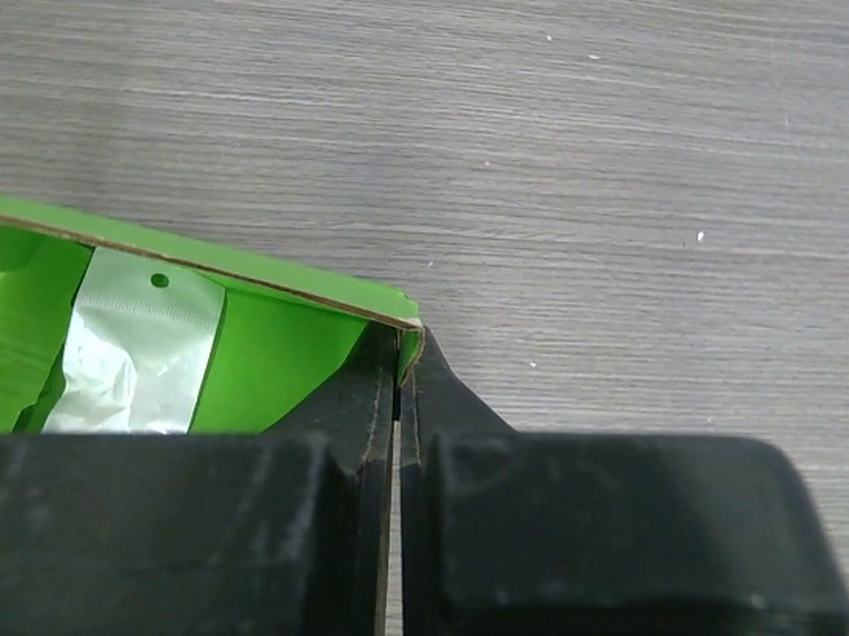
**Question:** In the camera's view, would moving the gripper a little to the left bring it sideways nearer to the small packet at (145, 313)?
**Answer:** yes

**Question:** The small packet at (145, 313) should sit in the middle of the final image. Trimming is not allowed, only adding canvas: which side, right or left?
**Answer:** left

